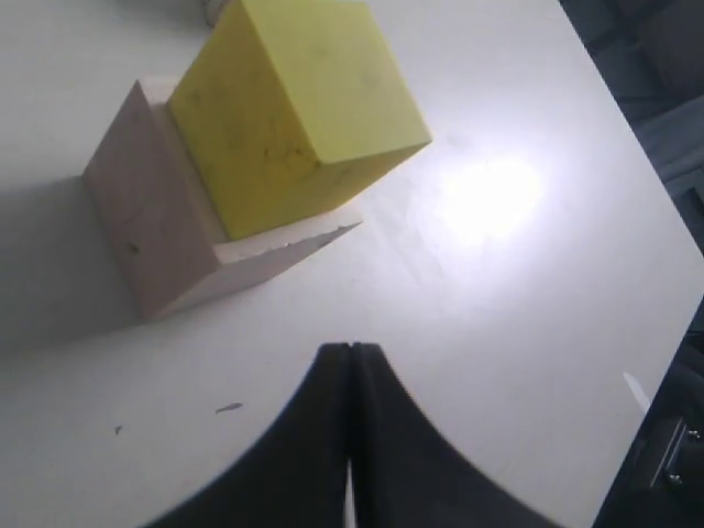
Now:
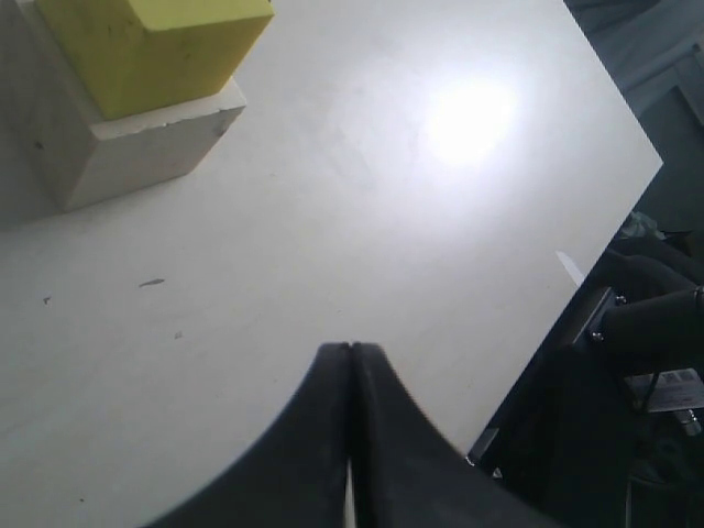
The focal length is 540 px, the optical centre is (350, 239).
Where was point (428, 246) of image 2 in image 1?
[503, 366]
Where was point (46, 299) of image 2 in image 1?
[118, 429]
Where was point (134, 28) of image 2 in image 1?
[303, 158]
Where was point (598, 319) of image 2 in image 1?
[674, 458]
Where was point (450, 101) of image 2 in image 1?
[519, 205]
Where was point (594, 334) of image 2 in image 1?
[672, 477]
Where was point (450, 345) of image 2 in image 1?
[527, 486]
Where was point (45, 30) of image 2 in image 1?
[175, 136]
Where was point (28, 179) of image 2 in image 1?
[112, 283]
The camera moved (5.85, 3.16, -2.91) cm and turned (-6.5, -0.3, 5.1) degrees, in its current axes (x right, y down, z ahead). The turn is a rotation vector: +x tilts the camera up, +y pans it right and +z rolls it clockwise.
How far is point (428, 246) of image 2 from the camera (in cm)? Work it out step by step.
Match in image 1: (503, 366)
Lens distortion: small
Without the rotation = (503, 366) rotated by (6.5, 0.3, -5.1) degrees = (511, 289)
Parallax in x = 511 - 428 = 83 px
Pixels from centre = 511 - 350 = 161 px
Depth = (focal length * move right - pixels from centre * move ahead) / parallax = (540 * 5.85 - 161 * (-2.91)) / 83 = (3159 - (-468.51)) / 83 = 3627.51 / 83 = 43.7 cm
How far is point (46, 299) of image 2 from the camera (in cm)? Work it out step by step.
Match in image 1: (118, 429)
Lens distortion: small
Without the rotation = (118, 429) rotated by (6.5, 0.3, -5.1) degrees = (144, 381)
Parallax in x = 144 - 46 = 98 px
Pixels from centre = 144 - 350 = -206 px
Depth = (focal length * move right - pixels from centre * move ahead) / parallax = (540 * 5.85 - (-206) * (-2.91)) / 98 = (3159 - 599.46) / 98 = 2559.54 / 98 = 26.1 cm
